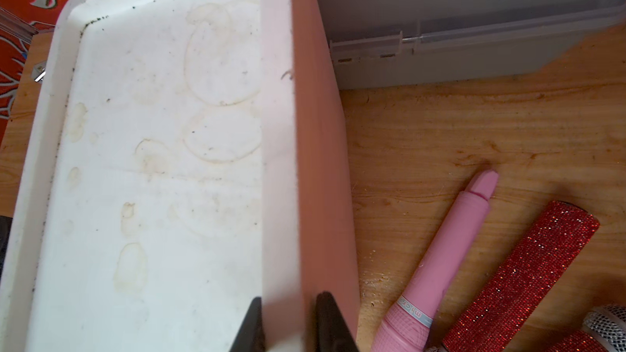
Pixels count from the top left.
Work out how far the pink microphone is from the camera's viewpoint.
11.0in

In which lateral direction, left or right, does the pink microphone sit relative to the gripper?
right

